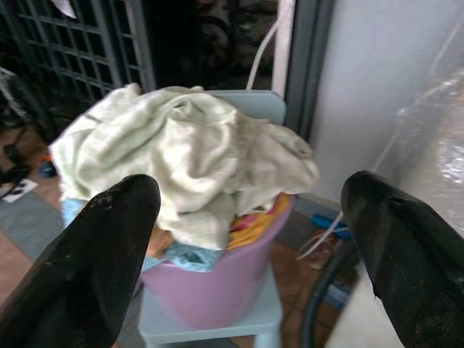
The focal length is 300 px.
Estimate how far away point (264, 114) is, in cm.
62.6
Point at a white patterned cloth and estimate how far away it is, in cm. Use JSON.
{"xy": [220, 163], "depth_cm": 33.0}
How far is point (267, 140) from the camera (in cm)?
44.4
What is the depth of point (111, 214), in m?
0.070
